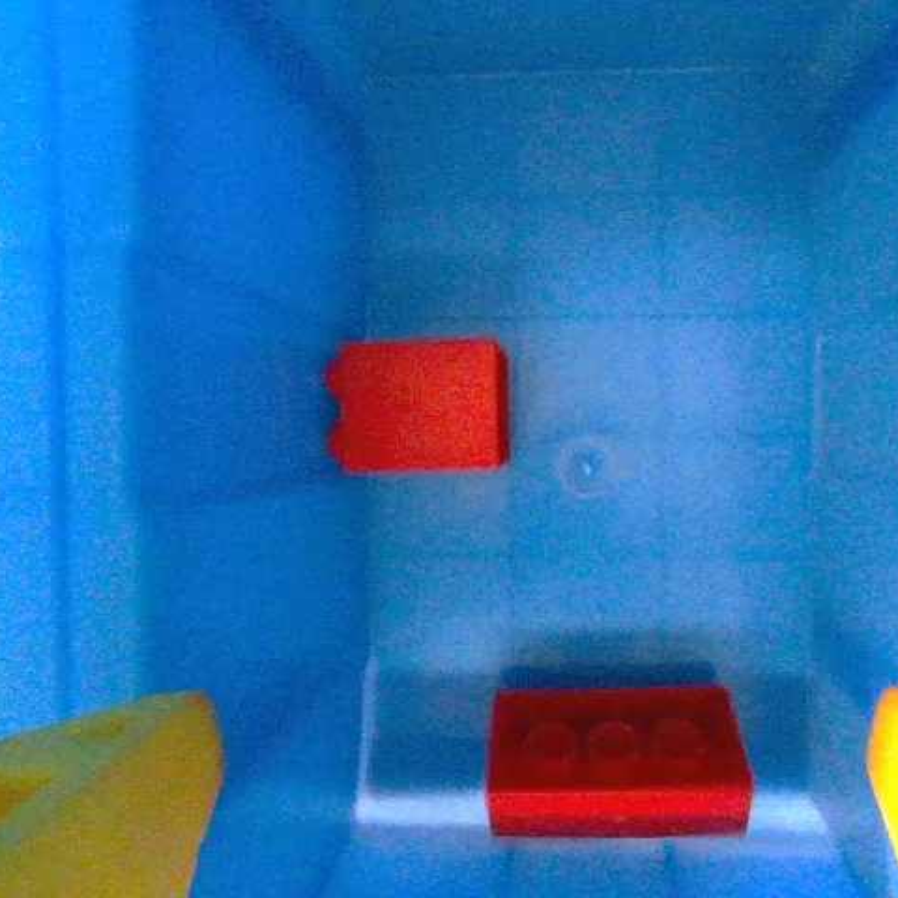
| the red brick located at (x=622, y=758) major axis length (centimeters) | 6.2 |
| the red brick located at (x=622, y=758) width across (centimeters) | 3.5 |
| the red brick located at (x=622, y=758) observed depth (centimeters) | 17.3 |
